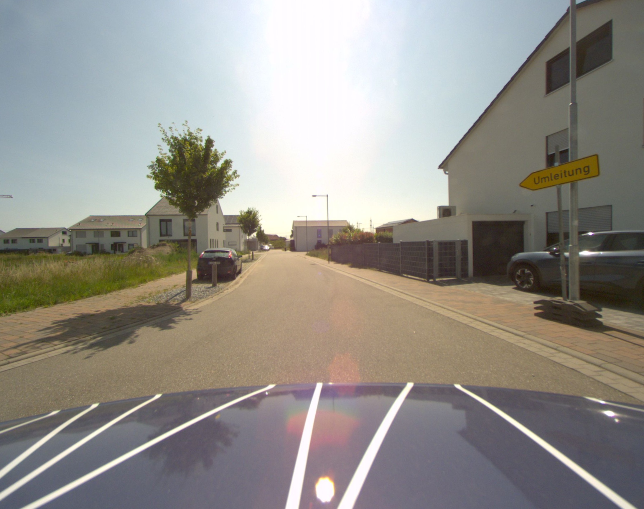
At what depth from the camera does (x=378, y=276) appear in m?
12.7

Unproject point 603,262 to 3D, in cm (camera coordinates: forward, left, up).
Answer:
(554, -576, -17)

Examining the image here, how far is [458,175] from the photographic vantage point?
14529 millimetres

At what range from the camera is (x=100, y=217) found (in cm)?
6225

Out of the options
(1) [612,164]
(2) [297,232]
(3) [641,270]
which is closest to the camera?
(3) [641,270]

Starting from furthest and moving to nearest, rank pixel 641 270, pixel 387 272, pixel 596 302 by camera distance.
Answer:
pixel 387 272
pixel 596 302
pixel 641 270

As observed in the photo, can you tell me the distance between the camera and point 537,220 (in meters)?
10.4

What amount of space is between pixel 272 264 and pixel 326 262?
15.5 ft

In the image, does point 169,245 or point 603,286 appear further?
point 169,245

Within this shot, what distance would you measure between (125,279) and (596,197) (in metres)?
17.2

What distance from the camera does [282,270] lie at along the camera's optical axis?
1777 cm

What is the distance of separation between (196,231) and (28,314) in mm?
32406

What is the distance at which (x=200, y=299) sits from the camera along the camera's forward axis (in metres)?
8.56

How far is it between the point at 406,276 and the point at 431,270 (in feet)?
5.41

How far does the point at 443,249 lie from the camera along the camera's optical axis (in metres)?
9.83

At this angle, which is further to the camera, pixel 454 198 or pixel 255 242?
pixel 255 242

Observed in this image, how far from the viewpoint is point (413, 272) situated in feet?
35.0

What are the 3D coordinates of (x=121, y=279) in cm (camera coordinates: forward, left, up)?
(1040, 779, -97)

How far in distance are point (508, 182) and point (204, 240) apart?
3562 centimetres

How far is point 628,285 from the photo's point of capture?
17.1ft

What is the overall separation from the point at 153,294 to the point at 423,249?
9908 mm

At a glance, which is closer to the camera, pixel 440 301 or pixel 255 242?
pixel 440 301

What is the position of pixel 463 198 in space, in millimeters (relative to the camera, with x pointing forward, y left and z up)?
(14271, -7522, 2995)
